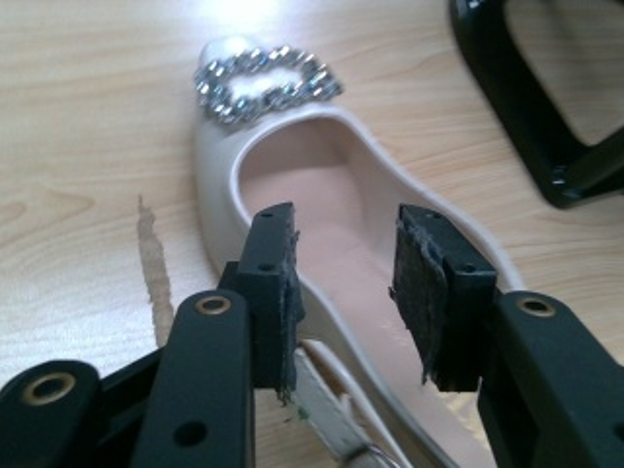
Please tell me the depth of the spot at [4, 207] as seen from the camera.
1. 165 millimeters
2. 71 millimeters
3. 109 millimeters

1

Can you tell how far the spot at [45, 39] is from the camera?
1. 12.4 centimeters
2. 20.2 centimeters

2

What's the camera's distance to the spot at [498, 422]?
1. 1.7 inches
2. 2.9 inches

2

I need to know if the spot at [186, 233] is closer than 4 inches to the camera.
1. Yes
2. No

2

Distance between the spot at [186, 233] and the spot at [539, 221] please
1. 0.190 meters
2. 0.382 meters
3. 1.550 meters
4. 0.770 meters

1

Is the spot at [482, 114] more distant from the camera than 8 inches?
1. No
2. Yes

2

